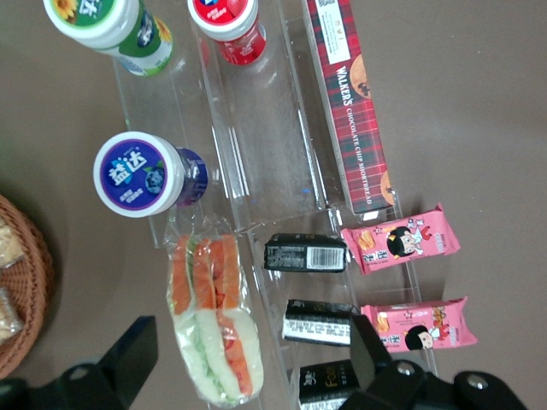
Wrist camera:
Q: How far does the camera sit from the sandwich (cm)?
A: 19.6
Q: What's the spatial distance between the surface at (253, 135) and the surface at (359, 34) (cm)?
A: 18.7
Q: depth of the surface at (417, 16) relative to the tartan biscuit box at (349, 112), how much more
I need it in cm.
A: 9.8
